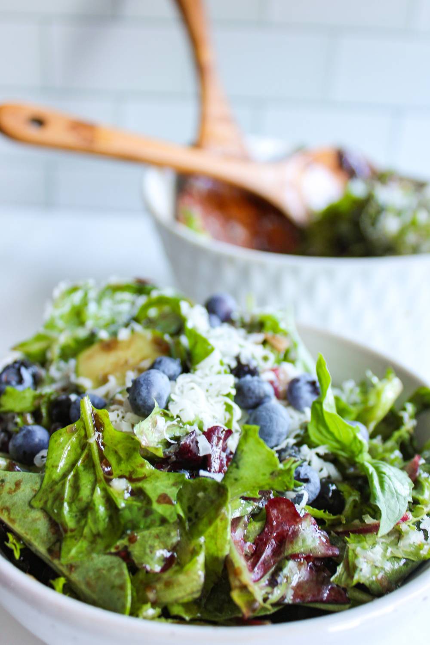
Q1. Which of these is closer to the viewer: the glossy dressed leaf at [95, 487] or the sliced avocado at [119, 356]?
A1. glossy dressed leaf

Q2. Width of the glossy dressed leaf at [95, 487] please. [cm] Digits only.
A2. 3.8

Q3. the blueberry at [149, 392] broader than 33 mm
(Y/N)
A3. N

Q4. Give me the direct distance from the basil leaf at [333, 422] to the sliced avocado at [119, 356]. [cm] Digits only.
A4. 8.9

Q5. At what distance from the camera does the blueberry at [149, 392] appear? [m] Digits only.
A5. 0.311

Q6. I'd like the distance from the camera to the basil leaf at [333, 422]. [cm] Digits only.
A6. 32.0

